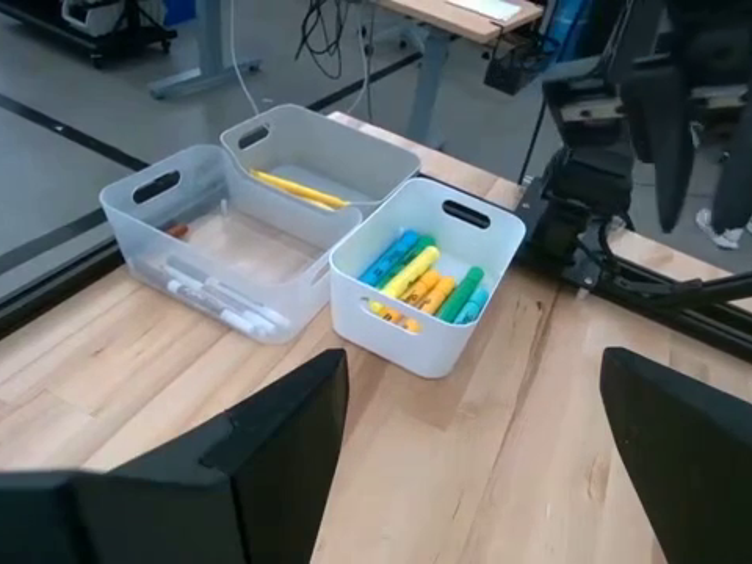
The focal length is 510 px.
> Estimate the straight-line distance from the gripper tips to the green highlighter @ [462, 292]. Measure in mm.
~416 mm
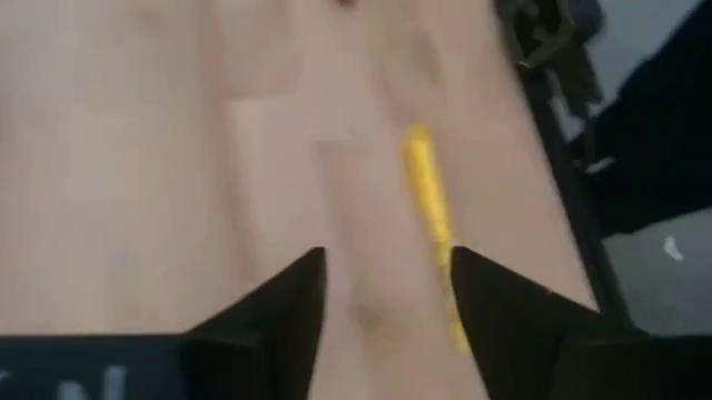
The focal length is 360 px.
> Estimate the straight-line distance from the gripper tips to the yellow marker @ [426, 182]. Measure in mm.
~118 mm
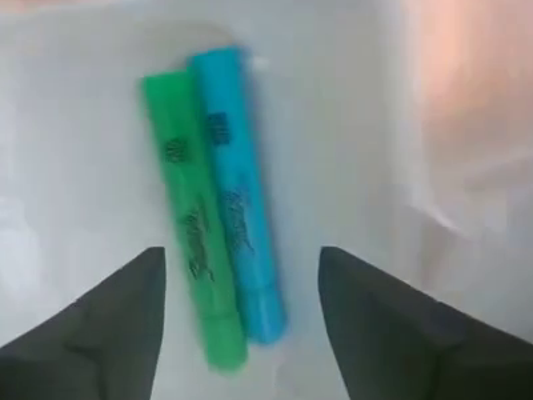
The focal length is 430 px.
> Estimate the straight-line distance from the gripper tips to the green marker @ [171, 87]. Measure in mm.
~69 mm
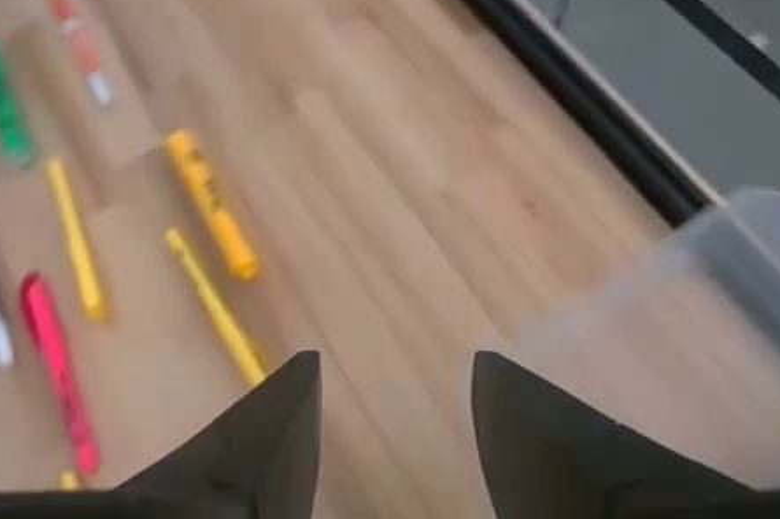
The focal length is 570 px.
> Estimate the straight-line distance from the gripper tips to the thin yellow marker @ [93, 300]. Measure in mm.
~302 mm
